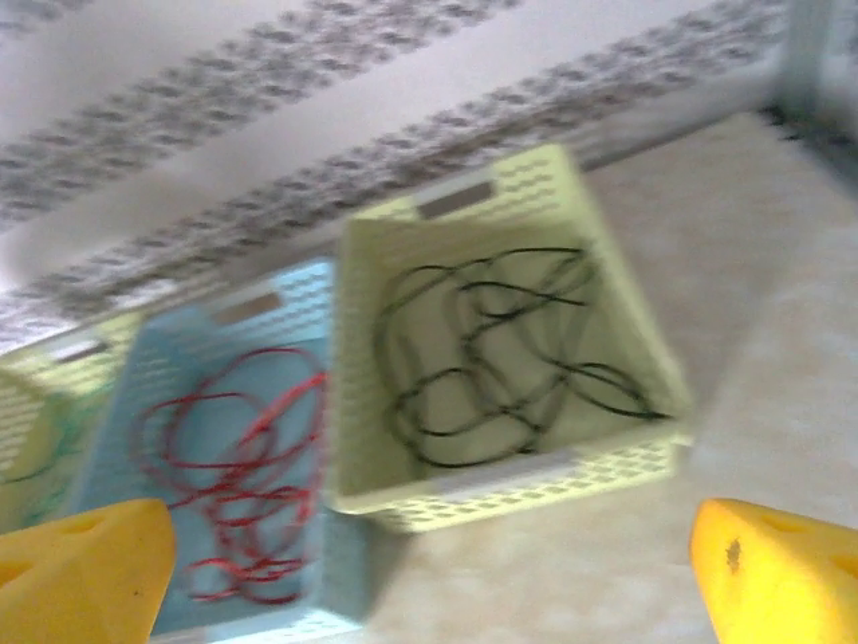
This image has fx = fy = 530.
The yellow basket located at (528, 200) is located 0.431 m from the end effector's fingertips.
